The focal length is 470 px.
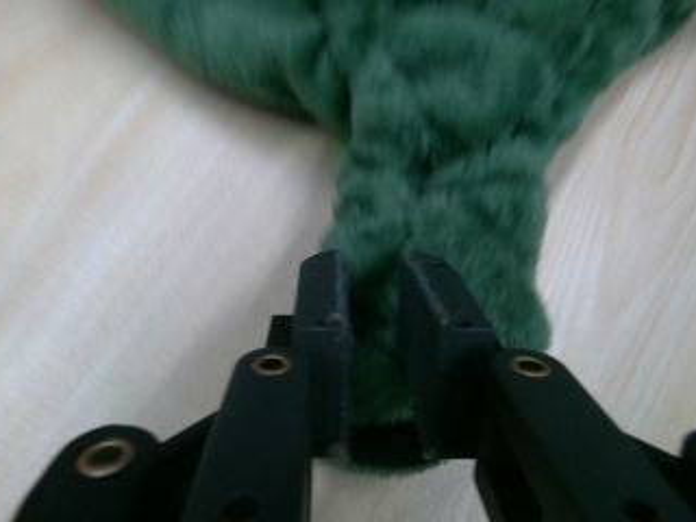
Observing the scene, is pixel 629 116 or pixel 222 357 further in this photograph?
pixel 629 116

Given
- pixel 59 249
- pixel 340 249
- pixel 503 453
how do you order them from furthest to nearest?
pixel 59 249 → pixel 340 249 → pixel 503 453

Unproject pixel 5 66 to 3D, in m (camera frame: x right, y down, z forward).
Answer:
(-0.107, -0.061, 0.142)

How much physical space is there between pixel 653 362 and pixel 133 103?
178 mm

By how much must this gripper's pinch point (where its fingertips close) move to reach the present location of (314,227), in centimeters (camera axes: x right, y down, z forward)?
(-1.6, -1.8, 2.8)

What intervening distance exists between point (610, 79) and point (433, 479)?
5.49 inches

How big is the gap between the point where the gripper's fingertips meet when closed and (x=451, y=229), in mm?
24

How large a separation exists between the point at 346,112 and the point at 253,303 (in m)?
0.060

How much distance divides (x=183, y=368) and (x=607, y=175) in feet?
0.484

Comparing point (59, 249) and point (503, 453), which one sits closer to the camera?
point (503, 453)

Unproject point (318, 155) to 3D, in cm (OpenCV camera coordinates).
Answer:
(-0.9, -3.3, 14.8)

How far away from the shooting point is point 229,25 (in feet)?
0.431

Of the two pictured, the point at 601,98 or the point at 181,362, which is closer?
the point at 181,362

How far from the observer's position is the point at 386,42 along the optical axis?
0.418 ft

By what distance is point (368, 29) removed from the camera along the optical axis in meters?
0.130

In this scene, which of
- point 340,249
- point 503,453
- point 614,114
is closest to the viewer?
point 503,453

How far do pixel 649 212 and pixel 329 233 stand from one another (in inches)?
4.42

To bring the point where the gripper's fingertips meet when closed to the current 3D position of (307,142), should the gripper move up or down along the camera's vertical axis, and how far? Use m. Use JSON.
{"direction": "up", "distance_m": 0.045}

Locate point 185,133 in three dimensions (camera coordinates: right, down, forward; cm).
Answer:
(-5.0, -3.9, 14.4)

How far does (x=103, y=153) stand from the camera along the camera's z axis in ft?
0.457

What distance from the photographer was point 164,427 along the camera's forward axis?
0.122 meters

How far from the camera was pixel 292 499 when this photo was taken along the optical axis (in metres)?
0.048

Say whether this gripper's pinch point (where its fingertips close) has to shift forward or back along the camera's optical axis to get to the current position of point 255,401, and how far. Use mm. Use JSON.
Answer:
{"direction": "back", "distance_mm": 52}

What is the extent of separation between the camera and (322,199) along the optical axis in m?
0.145

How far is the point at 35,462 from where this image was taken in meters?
0.116

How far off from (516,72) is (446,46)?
0.064ft

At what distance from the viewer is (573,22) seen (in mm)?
138
